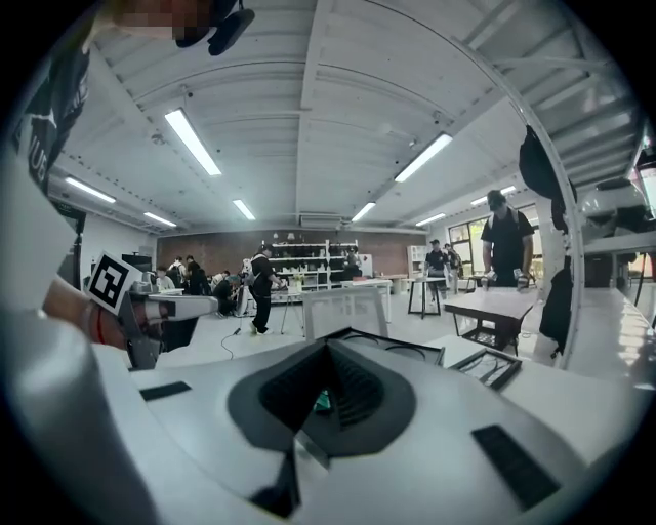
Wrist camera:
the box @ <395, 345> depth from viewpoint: 1.0 ft
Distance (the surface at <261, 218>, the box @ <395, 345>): 17.1 ft
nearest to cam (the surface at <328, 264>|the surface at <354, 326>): the surface at <354, 326>
